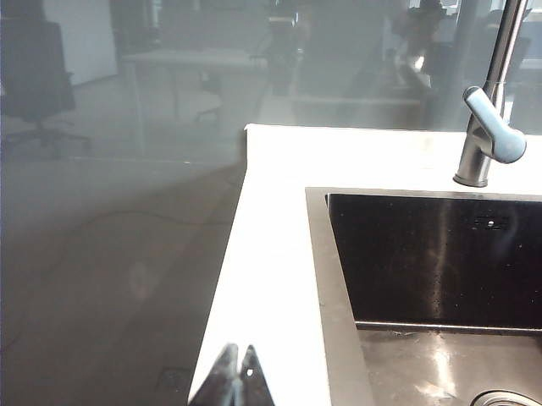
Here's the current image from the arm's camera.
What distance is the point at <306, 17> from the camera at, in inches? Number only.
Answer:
22.0
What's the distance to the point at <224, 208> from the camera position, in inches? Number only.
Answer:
26.2
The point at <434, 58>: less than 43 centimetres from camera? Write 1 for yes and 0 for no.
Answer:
0
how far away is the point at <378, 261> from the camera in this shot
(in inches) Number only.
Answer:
20.6
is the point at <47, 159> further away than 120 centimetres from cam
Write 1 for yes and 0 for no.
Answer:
0
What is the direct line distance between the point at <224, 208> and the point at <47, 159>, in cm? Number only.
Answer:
29.7
